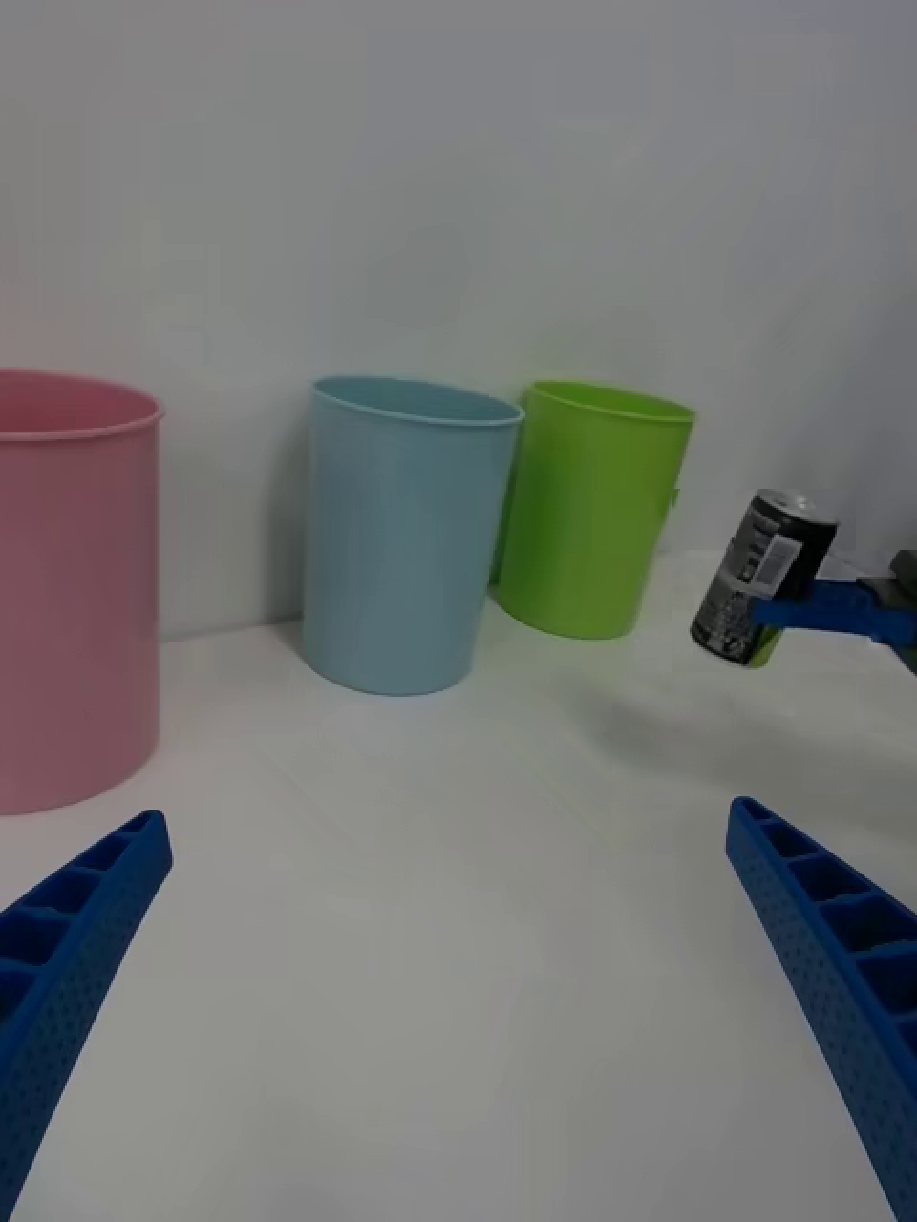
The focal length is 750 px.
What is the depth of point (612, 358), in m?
0.747
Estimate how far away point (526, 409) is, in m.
0.673
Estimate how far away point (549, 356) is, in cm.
70.3
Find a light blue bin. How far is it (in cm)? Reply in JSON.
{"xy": [402, 516], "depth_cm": 49.7}
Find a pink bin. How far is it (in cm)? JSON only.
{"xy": [77, 482], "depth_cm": 34.4}
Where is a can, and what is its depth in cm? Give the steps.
Pixel: (778, 545)
Edge pixels: (724, 556), (800, 596)
Size in pixels = sqrt((800 - 724)**2 + (596 - 556)**2) = 86 px
True size ~ 5.1 cm
Depth = focal length * true size / size in pixels = 750 * 5.1 / 86 = 44.5 cm
